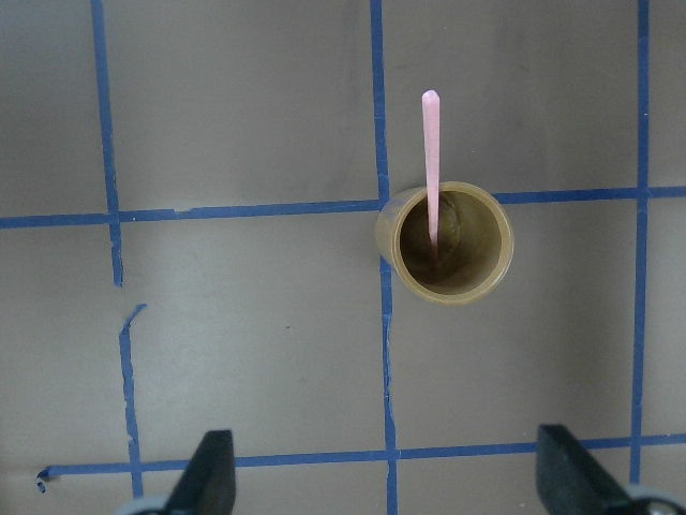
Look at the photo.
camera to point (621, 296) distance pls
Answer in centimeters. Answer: I'd say 46.2 cm.
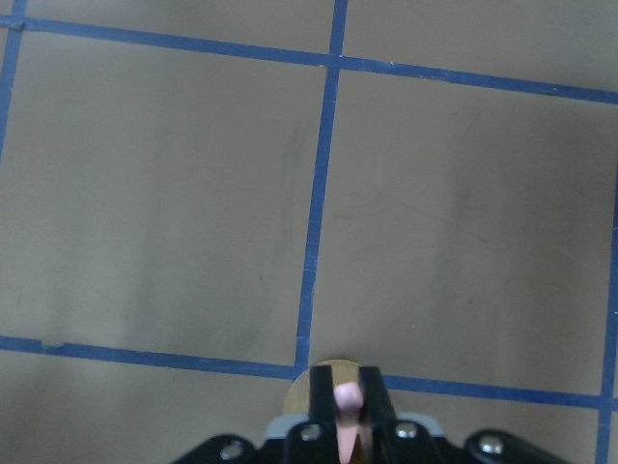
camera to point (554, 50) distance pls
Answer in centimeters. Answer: I'd say 35.1 cm.
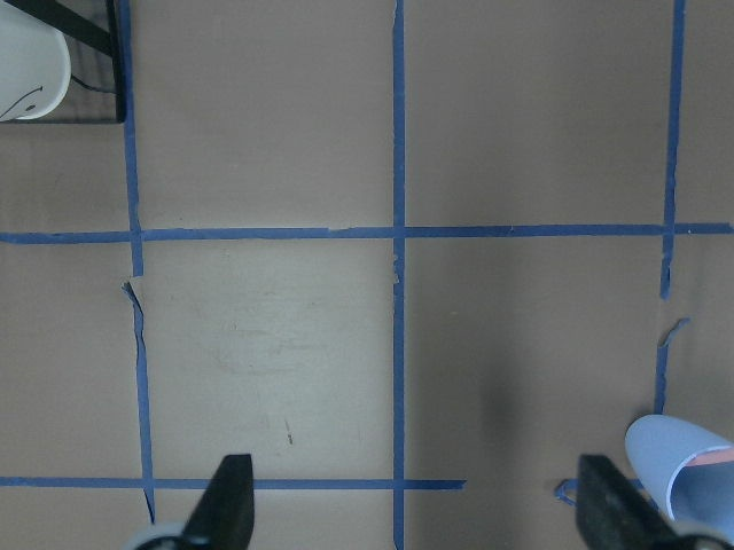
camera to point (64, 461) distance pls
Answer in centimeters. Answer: I'd say 50.8 cm.
